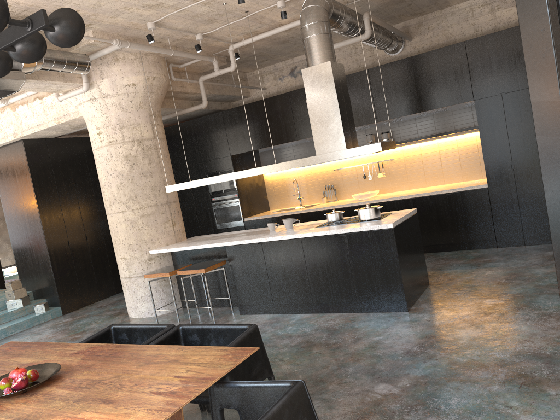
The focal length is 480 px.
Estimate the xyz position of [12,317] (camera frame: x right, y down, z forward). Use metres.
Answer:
(-4.32, 1.74, 7.84)

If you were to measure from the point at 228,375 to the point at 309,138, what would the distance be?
242 inches

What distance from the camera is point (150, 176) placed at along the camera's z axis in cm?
691

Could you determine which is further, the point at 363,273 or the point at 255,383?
the point at 363,273

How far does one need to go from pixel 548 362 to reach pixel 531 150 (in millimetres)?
4078

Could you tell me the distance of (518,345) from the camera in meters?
3.80

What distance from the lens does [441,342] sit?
13.6 feet

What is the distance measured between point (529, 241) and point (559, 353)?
371cm

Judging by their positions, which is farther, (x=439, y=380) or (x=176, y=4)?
(x=176, y=4)

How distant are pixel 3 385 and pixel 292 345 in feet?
8.73

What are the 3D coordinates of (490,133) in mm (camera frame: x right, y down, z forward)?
(2997, -1095, 6912)

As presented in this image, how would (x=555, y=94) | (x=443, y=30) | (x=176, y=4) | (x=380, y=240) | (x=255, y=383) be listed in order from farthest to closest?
(x=443, y=30) > (x=176, y=4) > (x=380, y=240) > (x=255, y=383) > (x=555, y=94)

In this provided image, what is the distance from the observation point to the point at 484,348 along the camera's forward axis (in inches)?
152

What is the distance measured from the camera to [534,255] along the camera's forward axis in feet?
20.8

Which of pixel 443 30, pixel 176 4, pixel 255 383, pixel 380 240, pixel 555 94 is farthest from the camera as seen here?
pixel 443 30

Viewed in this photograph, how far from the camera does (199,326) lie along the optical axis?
11.1 feet

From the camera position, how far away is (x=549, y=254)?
246 inches

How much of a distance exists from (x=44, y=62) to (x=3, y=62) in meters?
3.02

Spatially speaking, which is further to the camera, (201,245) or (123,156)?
(123,156)

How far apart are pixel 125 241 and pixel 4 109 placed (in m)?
3.23

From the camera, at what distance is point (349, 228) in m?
5.23

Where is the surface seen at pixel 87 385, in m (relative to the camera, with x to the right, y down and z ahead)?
(-1.02, 0.93, 2.57)

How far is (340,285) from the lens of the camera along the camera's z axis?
5389 mm
